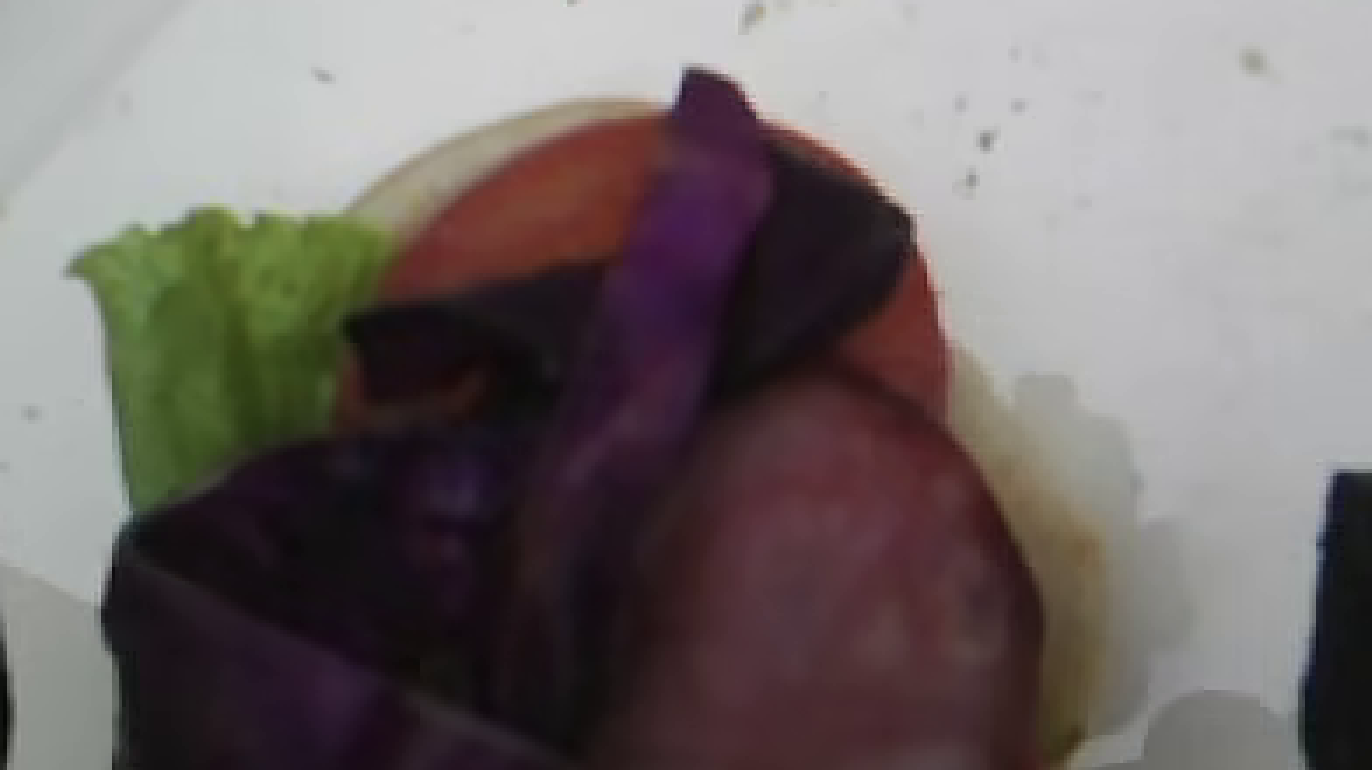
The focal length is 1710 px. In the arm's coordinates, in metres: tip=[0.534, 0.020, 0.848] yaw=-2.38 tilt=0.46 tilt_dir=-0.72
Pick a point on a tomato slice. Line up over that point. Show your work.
Tomato slice: pixel (873, 341)
Going straight down, the gripper lands at: (670, 561)
Error right in the image ~ 0.019 m
Error up in the image ~ 0.018 m
Image right, in the arm's axes = (cos(yaw), sin(yaw)) = (cos(-2.38), sin(-2.38)) = (-0.724, -0.690)
Image up, in the arm's axes = (-sin(yaw), cos(yaw)) = (0.690, -0.724)
Move = error right * image right + error up * image up = 0.019 * (-0.724, -0.690) + 0.018 * (0.690, -0.724) = (-0.001, -0.026) m
Target = tip + move = (0.534, 0.020) + (-0.001, -0.026) = (0.533, -0.006) m
Length of the move = sqrt((-0.001)**2 + (-0.026)**2) = 0.026 m
Lined up already (within 0.02 m)? 0.026 >= 0.02, so no
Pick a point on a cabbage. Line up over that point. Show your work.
Cabbage: pixel (474, 568)
Going straight down, the gripper lands at: (670, 561)
Error right in the image ~ -0.015 m
Error up in the image ~ 0.000 m
Image right, in the arm's axes = (cos(yaw), sin(yaw)) = (cos(-2.38), sin(-2.38)) = (-0.724, -0.690)
Image up, in the arm's axes = (-sin(yaw), cos(yaw)) = (0.690, -0.724)
Move = error right * image right + error up * image up = -0.015 * (-0.724, -0.690) + 0.000 * (0.690, -0.724) = (0.011, 0.010) m
Target = tip + move = (0.534, 0.020) + (0.011, 0.010) = (0.545, 0.030) m
Length of the move = sqrt(0.011**2 + 0.010**2) = 0.015 m
Lined up already (within 0.02 m)? 0.015 < 0.02, so yes
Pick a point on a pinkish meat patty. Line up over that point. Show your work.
Pinkish meat patty: pixel (803, 761)
Going straight down, the gripper lands at: (670, 561)
Error right in the image ~ 0.011 m
Error up in the image ~ -0.016 m
Image right, in the arm's axes = (cos(yaw), sin(yaw)) = (cos(-2.38), sin(-2.38)) = (-0.724, -0.690)
Image up, in the arm's axes = (-sin(yaw), cos(yaw)) = (0.690, -0.724)
Move = error right * image right + error up * image up = 0.011 * (-0.724, -0.690) + (-0.016) * (0.690, -0.724) = (-0.019, 0.004) m
Target = tip + move = (0.534, 0.020) + (-0.019, 0.004) = (0.515, 0.024) m
Length of the move = sqrt((-0.019)**2 + 0.004**2) = 0.019 m
Lined up already (within 0.02 m)? 0.019 < 0.02, so yes
